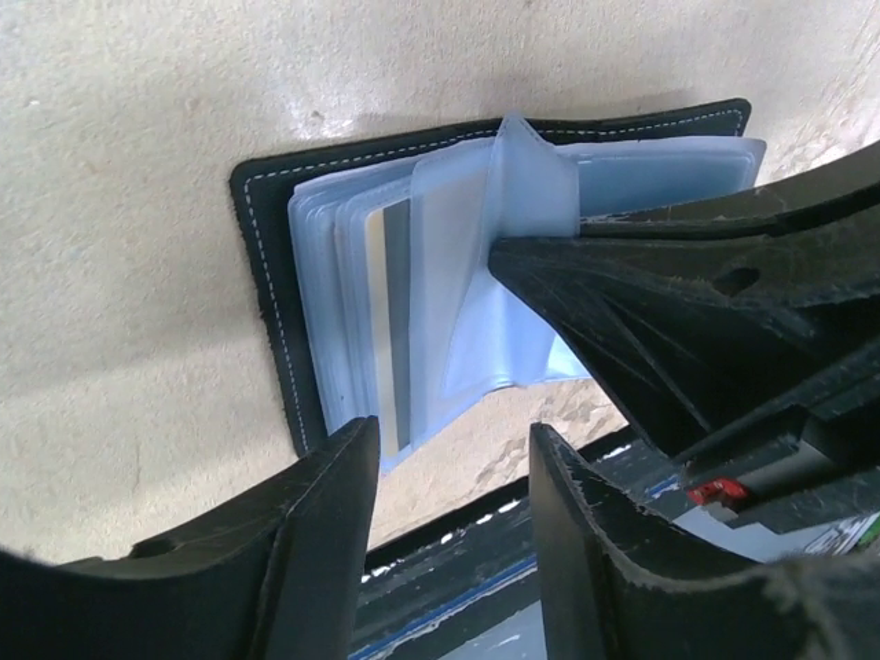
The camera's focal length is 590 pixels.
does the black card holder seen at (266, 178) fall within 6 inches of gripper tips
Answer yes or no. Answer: yes
